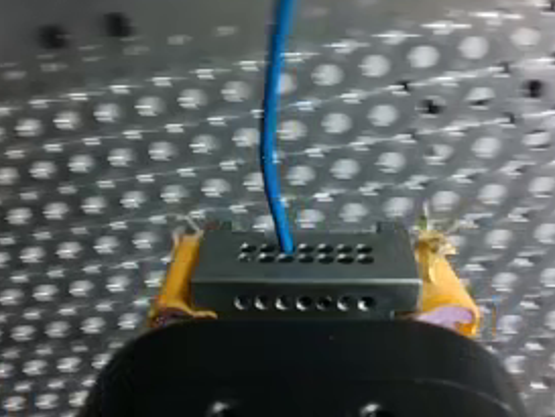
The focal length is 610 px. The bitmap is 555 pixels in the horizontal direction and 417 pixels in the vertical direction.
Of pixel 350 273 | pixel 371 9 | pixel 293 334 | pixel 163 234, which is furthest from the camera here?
pixel 163 234

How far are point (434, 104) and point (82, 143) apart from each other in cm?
15.9

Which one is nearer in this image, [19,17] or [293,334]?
[293,334]

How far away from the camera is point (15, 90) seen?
11.19 inches

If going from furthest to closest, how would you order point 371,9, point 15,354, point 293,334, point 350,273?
1. point 15,354
2. point 371,9
3. point 350,273
4. point 293,334

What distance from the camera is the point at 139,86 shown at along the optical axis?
27.3cm

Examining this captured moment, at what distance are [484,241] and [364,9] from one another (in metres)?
0.110

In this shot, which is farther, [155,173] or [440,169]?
[155,173]

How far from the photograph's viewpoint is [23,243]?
0.306 meters

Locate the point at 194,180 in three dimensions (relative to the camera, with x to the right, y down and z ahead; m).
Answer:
(-0.038, -0.013, 0.279)

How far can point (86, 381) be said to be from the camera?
0.319 meters

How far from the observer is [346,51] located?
252mm

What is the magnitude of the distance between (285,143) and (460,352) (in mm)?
193

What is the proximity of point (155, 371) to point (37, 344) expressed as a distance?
271 mm

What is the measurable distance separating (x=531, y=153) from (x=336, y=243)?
16.0 cm

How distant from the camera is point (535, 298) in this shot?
0.263 metres

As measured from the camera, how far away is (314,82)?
257mm

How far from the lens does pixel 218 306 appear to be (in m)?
0.115

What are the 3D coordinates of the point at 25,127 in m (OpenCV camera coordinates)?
(-0.116, -0.037, 0.288)

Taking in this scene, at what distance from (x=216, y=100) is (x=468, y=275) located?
0.444 ft

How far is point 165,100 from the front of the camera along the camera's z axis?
272 mm

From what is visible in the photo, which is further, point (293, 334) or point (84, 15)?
point (84, 15)

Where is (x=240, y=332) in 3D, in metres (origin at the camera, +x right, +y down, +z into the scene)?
(-0.005, 0.017, 0.084)
